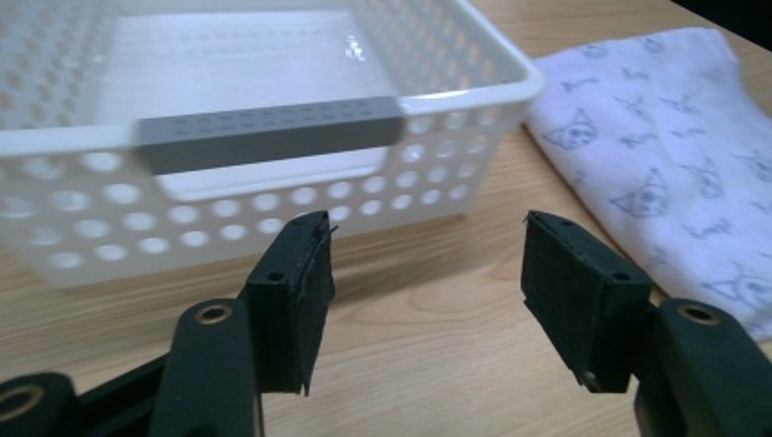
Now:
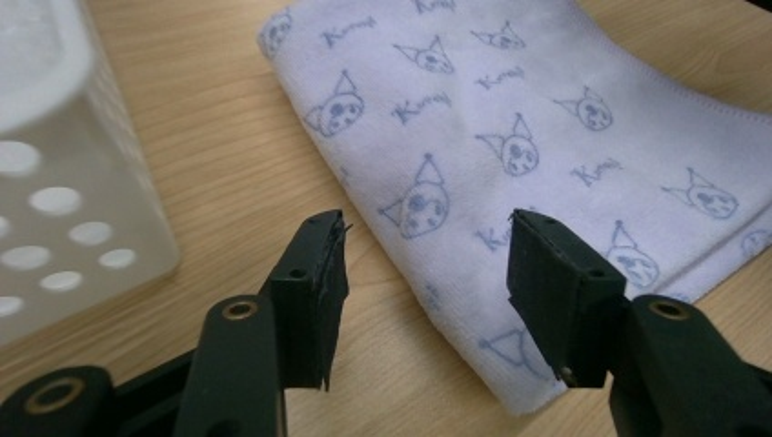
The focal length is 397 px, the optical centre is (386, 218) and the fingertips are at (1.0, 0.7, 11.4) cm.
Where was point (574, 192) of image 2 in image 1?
[754, 215]
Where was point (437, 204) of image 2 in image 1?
[662, 200]
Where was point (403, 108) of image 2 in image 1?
[628, 138]
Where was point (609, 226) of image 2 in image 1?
out of view
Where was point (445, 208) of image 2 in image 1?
[666, 204]
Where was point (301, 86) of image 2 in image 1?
[545, 114]
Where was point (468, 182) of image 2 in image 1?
[679, 192]
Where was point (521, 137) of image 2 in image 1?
[710, 173]
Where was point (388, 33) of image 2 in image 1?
[608, 89]
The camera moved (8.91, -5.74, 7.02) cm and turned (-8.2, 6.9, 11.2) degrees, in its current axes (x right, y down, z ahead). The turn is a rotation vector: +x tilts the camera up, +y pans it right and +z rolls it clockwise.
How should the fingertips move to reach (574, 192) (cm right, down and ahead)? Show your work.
In image 1: (754, 215)
Lens distortion: small
Corrected for the turn = (754, 215) rotated by (8.2, -6.9, -11.2) degrees = (669, 99)
Disparity in x = 669 - 574 = 95 px
Pixels from centre = 669 - 386 = 283 px
Depth = (focal length * move right - pixels from centre * move ahead) / disparity = (397 * 8.91 - 283 * 7.02) / 95 = (3537.27 - 1986.66) / 95 = 1550.61 / 95 = 16.3 cm
Right of the camera = (x - centre x) * depth / focal length = (574 - 386) * 16.3 / 397 = 7.7 cm
Down from the camera = (y - centre y) * depth / focal length = (192 - 218) * 16.3 / 397 = -1.1 cm
Offset = (right, down, depth) - fingertips = (7.7, -1.1, 16.3) - (1.0, 0.7, 11.4) = (6.7, -1.8, 4.9) cm
Between the fingers? no
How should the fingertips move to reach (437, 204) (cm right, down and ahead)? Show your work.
In image 1: (662, 200)
Lens distortion: small
Corrected for the turn = (662, 200) rotated by (8.2, -6.9, -11.2) degrees = (589, 99)
Disparity in x = 589 - 437 = 152 px
Pixels from centre = 589 - 386 = 203 px
Depth = (focal length * move right - pixels from centre * move ahead) / disparity = (397 * 8.91 - 203 * 7.02) / 152 = (3537.27 - 1425.06) / 152 = 2112.21 / 152 = 13.9 cm
Right of the camera = (x - centre x) * depth / focal length = (437 - 386) * 13.9 / 397 = 1.8 cm
Down from the camera = (y - centre y) * depth / focal length = (204 - 218) * 13.9 / 397 = -0.5 cm
Offset = (right, down, depth) - fingertips = (1.8, -0.5, 13.9) - (1.0, 0.7, 11.4) = (0.8, -1.2, 2.5) cm
Between the fingers? no
